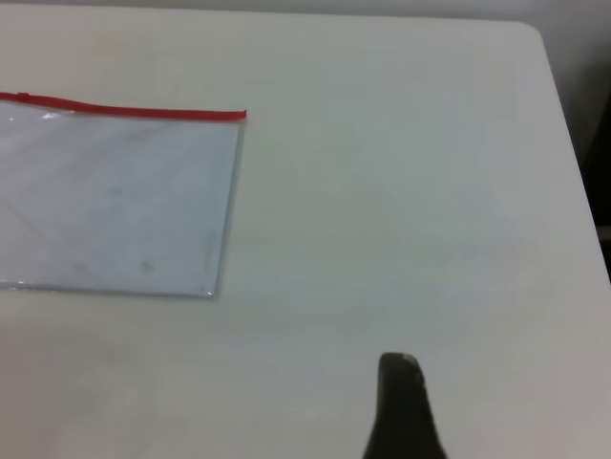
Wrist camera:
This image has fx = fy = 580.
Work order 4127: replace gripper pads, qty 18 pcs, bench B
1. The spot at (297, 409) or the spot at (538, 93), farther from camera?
the spot at (538, 93)
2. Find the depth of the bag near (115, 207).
59.4 cm
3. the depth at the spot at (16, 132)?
64.7 cm
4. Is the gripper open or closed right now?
I can't tell for sure, since only one dark finger-like part is visible at the bottom edge.
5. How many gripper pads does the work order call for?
18 pcs
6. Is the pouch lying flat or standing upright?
It's lying flat.
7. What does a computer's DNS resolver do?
It looks up the IP address that goes with a domain name.
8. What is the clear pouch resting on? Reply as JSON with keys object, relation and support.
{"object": "clear pouch", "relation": "on", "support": "white table"}
